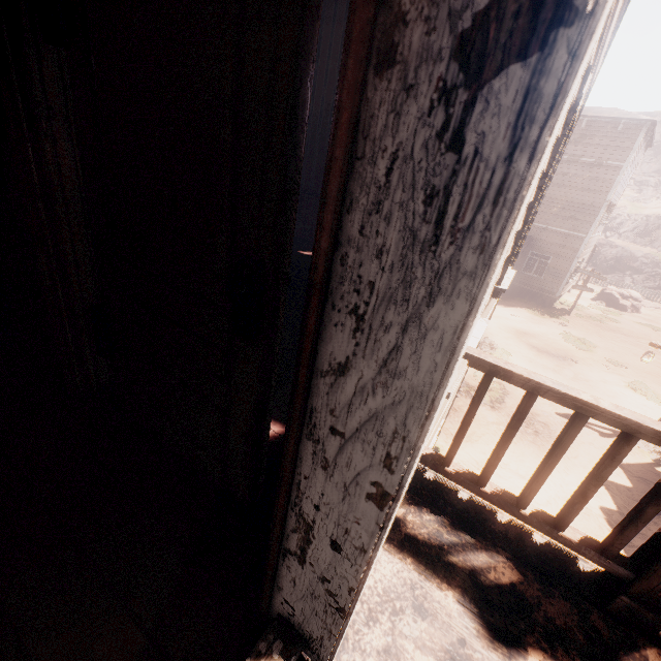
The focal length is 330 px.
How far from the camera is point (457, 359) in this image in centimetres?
55

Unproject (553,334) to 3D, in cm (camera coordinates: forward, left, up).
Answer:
(1870, -1260, -20)

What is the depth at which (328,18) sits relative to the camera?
5.26 m

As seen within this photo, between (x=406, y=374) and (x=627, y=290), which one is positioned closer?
(x=406, y=374)

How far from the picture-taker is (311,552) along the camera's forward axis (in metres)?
0.94

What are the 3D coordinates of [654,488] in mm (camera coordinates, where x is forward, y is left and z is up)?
(1415, -1386, -674)

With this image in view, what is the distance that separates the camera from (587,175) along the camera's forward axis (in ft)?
64.4

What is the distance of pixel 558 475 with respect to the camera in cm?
909

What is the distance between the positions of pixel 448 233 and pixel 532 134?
147 mm

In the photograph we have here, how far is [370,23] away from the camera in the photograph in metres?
0.45

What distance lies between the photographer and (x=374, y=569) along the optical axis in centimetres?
154

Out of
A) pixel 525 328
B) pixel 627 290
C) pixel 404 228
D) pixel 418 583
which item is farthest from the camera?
pixel 627 290

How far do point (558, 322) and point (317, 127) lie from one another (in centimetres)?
2062

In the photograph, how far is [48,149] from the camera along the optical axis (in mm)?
1453

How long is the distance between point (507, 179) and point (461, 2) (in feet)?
0.71

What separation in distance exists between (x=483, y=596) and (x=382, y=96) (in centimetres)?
198

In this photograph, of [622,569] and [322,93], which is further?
[322,93]

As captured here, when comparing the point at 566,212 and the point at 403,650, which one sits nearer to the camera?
the point at 403,650

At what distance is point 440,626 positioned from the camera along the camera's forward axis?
4.56 feet

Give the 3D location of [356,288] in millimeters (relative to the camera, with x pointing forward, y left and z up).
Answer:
(601, -48, 76)

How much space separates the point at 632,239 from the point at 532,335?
30.0m

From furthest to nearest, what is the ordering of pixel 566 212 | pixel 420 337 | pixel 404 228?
pixel 566 212 > pixel 420 337 > pixel 404 228

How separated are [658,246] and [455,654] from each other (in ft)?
156
